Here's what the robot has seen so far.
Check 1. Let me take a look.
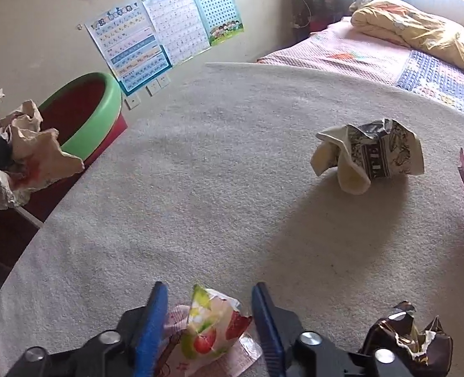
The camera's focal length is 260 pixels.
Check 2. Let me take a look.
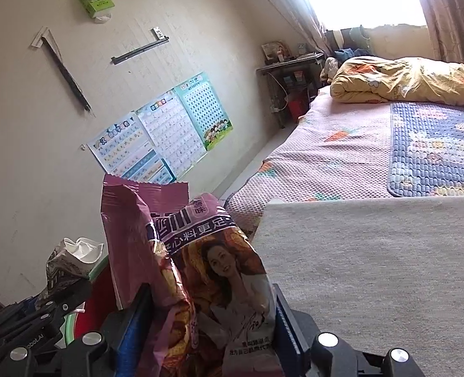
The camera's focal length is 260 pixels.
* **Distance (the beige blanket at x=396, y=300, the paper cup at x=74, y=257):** 297 millimeters
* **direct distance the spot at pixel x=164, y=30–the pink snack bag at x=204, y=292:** 2044 millimeters
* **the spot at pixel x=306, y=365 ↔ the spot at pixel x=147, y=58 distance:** 1863 millimeters
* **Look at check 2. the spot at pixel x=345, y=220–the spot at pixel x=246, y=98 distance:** 2236 millimeters
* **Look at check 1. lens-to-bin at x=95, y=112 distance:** 251 millimeters
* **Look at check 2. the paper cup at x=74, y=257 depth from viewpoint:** 147 millimeters
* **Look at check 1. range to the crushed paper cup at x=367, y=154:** 141 millimeters
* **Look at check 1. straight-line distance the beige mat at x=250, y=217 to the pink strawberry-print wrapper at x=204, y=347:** 92 millimeters
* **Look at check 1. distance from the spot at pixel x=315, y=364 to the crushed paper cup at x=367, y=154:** 123 millimeters
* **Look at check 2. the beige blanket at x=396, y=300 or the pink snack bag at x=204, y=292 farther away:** the beige blanket
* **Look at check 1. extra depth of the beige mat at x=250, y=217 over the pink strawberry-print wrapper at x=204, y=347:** 76 millimeters
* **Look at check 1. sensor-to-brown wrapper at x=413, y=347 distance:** 72 millimeters
